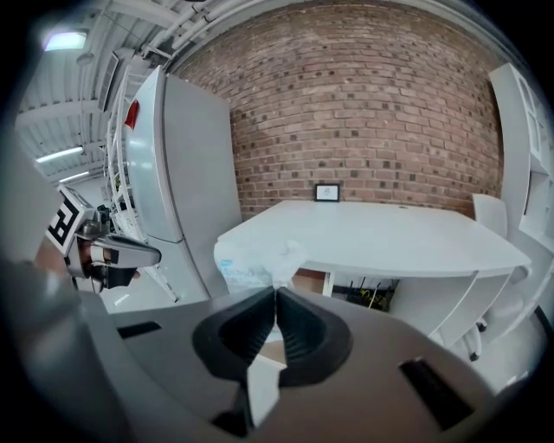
Please determine whether the spot at (224, 310) is closer to the camera than the desk at (389, 235). Return a boolean. true
From this vantage point, how far off is the spot at (163, 159)? Roughly is fine. about 41 centimetres
the depth at the spot at (285, 170)? Roughly is fine. about 82 centimetres
Let me check the distance from the spot at (283, 139) to the desk at (389, 235). Roughly is fine. about 78 centimetres
camera to the spot at (189, 255) distance pls
Roughly is fine. about 57 centimetres
